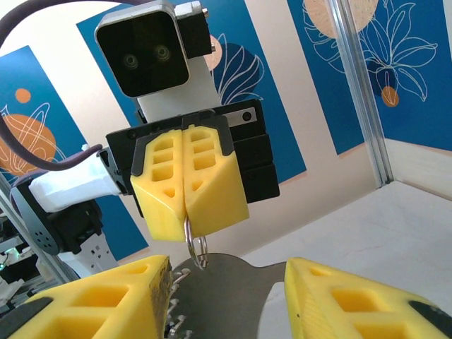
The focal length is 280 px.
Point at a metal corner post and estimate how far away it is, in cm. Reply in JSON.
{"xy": [341, 15], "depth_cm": 73.6}
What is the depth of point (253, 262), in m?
0.77
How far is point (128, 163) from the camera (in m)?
0.18
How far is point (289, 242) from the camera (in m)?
0.79
